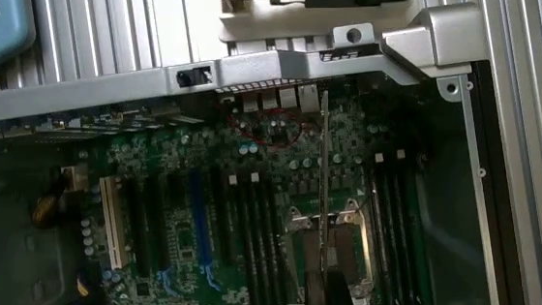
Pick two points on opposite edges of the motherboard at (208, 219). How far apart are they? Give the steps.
Actual span ≈ 32.2 cm
Endpoints: (84, 237), (415, 191)
Span in pixels = √((415 - 84)² + (237 - 191)²) = 334 px
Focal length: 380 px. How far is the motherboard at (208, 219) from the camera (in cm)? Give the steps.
Depth = focal length × actual span / span in pixels = 380 × 32.2 / 334 = 36.6 cm
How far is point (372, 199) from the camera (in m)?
0.37
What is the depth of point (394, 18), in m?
0.38
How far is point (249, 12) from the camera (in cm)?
34.7
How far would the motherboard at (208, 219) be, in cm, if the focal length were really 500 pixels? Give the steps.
Depth = focal length × actual span / span in pixels = 500 × 32.2 / 334 = 48.2 cm
